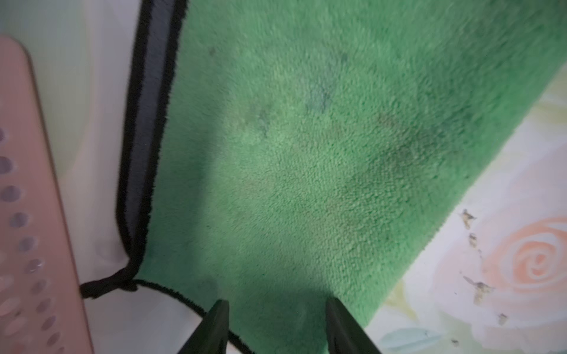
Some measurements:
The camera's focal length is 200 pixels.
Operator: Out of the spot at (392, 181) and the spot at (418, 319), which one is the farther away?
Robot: spot at (418, 319)
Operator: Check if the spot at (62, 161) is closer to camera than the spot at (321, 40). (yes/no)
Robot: no
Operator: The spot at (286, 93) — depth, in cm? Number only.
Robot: 9.0
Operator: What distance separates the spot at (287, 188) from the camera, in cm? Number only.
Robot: 10.0
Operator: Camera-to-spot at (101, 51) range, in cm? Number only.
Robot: 9.8
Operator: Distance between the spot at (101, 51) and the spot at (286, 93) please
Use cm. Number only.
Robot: 9.5
